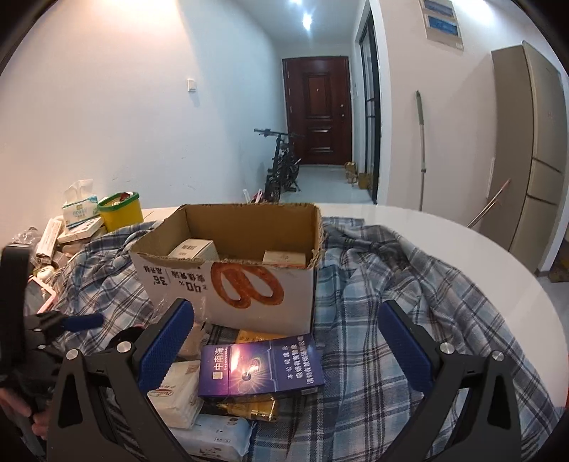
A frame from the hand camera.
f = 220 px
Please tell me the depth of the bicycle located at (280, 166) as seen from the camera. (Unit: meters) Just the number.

2.29

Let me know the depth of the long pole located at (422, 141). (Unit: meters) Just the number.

1.14

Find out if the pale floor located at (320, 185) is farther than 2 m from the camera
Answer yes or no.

Yes

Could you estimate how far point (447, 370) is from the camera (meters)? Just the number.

0.05

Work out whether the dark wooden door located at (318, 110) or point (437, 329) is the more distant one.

dark wooden door located at (318, 110)

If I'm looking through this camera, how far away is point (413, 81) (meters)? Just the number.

0.97

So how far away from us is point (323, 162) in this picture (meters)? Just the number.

4.00

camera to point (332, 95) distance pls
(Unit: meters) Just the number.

3.32

